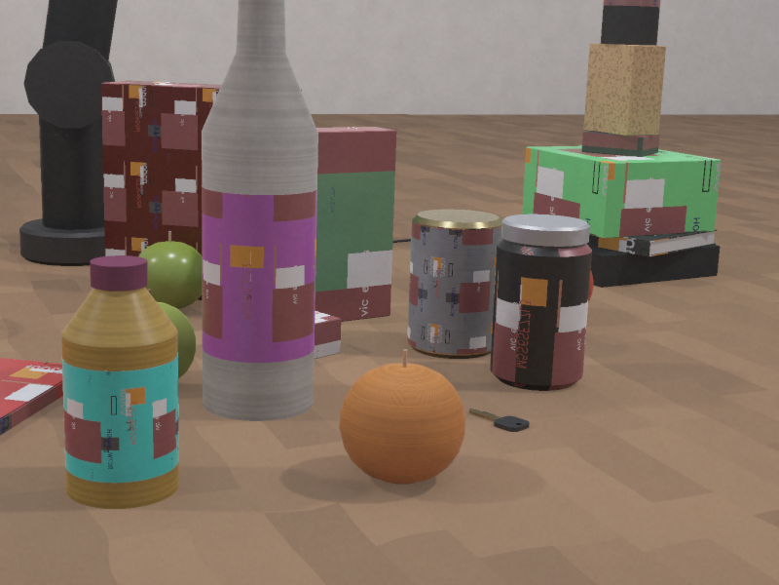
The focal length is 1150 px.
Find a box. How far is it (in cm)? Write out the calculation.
Pixel: (354, 221)
Opposite edges: (355, 319), (356, 127)
Span in the image = √((356 - 355)² + (319 - 127)²) = 192 px
Physical span ≈ 17.0 cm
Depth = focal length × physical span / span in the image = 1150 × 17.0 / 192 = 101.8 cm
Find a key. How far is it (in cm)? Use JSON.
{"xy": [502, 421], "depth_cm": 76.5}
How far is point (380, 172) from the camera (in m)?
1.008
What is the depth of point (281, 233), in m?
0.735
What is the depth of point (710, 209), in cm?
124.6
